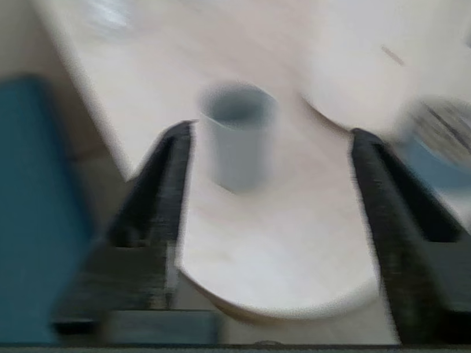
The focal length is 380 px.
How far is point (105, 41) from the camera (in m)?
0.78
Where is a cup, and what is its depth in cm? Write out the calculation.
Pixel: (236, 136)
Edges: (210, 143), (268, 133)
Span in the image = √((268 - 210)² + (143 - 133)²) = 59 px
Actual span ≈ 6.7 cm
Distance from the camera = focal length × actual span / span in the image = 380 × 6.7 / 59 = 43.2 cm
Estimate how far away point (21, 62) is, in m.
1.24
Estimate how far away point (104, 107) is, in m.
0.60
